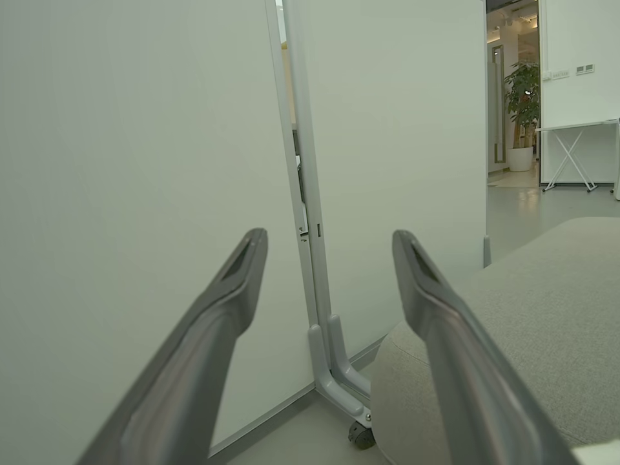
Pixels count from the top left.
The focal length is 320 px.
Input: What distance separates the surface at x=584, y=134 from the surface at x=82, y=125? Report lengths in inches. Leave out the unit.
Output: 154.6
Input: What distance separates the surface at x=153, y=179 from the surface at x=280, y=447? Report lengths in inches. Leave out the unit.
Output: 26.3
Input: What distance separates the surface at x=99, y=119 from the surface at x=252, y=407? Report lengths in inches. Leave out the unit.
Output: 26.5
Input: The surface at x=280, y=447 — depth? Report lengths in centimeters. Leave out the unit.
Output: 75.2
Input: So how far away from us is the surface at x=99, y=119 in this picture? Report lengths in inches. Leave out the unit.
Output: 20.0
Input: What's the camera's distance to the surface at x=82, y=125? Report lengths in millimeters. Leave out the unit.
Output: 494
